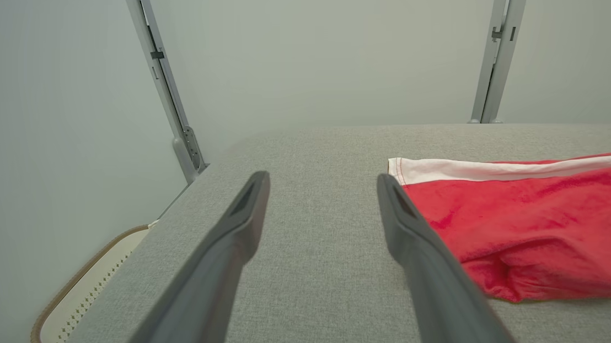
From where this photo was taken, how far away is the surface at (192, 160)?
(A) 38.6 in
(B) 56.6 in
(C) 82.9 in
A
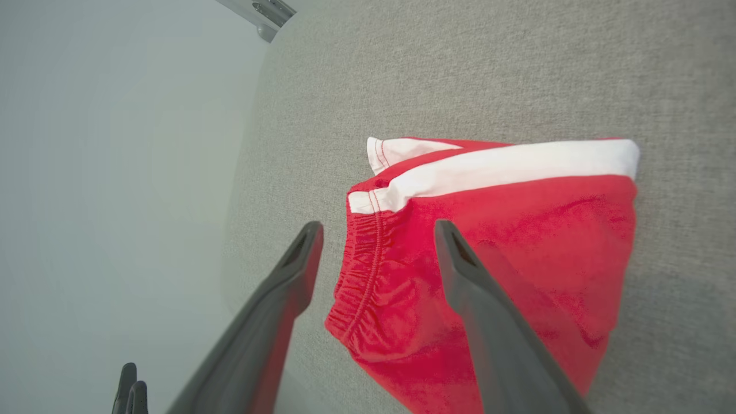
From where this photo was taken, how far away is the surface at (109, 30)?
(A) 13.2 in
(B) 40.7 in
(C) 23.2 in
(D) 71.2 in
C
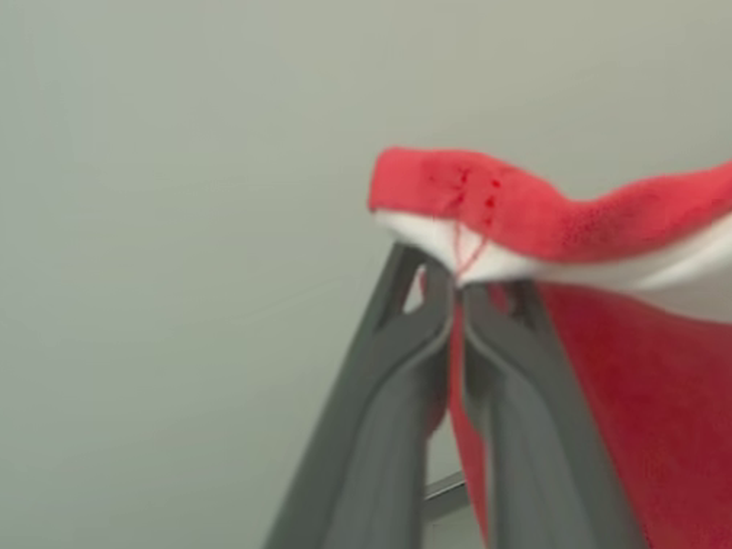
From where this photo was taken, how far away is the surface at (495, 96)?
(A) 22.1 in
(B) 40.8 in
A
